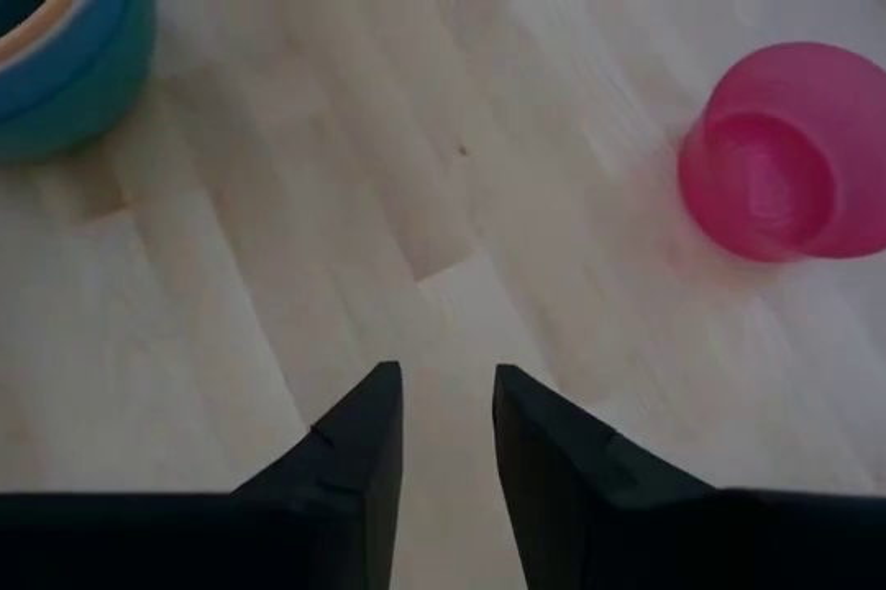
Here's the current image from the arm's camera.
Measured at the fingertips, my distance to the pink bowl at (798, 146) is 13 inches.
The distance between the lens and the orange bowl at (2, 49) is 8 inches.
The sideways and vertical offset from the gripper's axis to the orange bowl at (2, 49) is 7 inches left and 3 inches up.
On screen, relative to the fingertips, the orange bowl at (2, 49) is higher.
